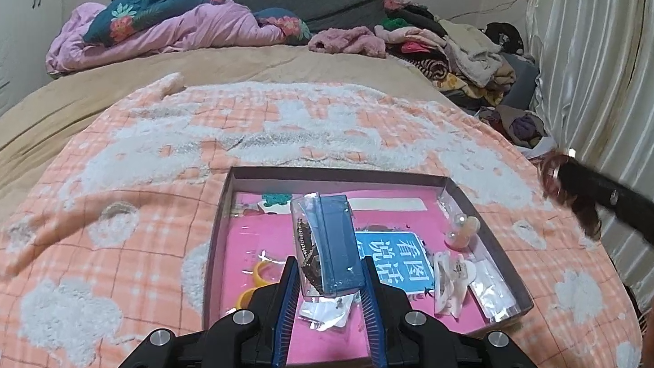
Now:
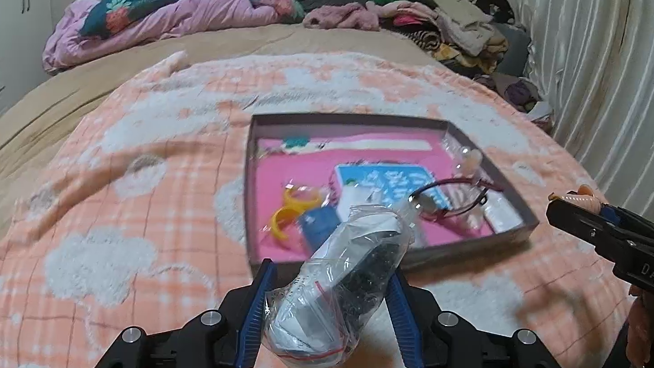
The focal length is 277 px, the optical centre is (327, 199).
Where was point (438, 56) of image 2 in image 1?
[444, 86]
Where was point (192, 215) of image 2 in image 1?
[158, 281]
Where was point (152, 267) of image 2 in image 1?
[116, 334]
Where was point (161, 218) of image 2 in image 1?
[128, 279]
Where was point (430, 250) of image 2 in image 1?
hidden
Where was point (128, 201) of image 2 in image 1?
[99, 251]
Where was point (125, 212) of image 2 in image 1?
[95, 265]
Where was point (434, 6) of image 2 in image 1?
[443, 34]
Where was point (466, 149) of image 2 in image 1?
[462, 217]
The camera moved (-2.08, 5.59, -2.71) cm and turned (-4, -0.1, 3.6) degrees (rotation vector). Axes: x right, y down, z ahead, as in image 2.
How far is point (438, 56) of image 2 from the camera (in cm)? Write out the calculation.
In image 1: (444, 86)
Lens distortion: too large to triangulate
Estimated depth: about 146.9 cm
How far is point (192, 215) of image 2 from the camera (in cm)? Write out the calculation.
In image 1: (158, 281)
Lens distortion: too large to triangulate
Estimated depth: about 25.2 cm
